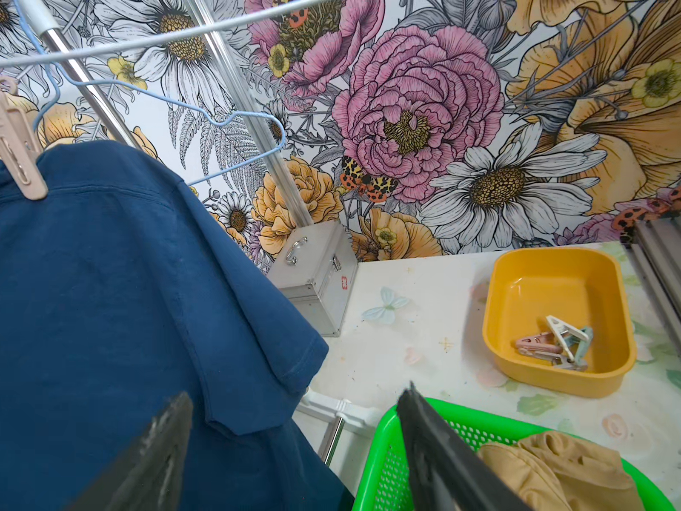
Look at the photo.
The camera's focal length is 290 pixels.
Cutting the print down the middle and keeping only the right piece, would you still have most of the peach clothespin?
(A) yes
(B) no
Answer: (B) no
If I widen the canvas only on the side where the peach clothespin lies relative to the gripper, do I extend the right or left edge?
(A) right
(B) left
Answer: (B) left
